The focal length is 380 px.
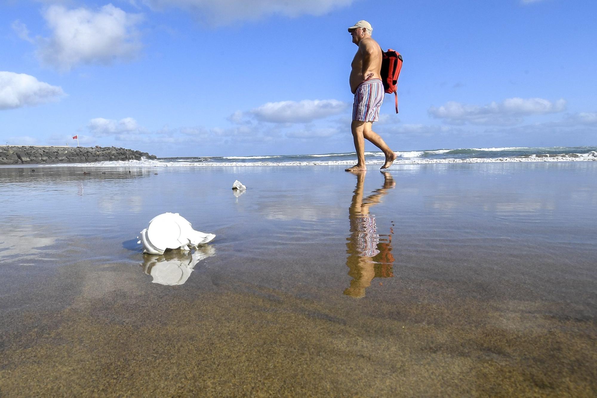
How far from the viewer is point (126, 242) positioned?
2.54 m

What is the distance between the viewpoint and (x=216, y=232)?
2844 mm

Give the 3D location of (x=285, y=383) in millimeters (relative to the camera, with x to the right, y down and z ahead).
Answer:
(-33, 475, 969)

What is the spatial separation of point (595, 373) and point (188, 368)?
41.6 inches

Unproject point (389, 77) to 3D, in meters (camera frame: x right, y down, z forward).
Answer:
(1.75, -2.34, 7.25)

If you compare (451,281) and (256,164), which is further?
(256,164)

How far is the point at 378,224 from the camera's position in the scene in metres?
2.98

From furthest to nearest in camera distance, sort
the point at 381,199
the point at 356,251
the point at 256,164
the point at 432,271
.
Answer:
1. the point at 256,164
2. the point at 381,199
3. the point at 356,251
4. the point at 432,271

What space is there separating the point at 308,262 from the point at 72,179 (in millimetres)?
9407

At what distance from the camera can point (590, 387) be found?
90 cm

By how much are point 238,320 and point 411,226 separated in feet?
6.23

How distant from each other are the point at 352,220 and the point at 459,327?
6.46 feet

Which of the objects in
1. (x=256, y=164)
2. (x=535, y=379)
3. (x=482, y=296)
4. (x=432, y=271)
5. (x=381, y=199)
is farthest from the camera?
(x=256, y=164)

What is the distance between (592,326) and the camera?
3.87 feet

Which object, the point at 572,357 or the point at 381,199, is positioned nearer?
the point at 572,357

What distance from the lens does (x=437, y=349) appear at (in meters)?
1.09

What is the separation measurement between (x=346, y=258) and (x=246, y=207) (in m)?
2.24

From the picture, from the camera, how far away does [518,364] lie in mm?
1003

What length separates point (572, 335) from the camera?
3.71ft

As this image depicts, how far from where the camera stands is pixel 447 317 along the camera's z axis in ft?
4.23

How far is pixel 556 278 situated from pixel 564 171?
929 cm

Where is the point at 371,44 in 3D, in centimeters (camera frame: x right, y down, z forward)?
(130, -276, 673)

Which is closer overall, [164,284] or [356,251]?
[164,284]
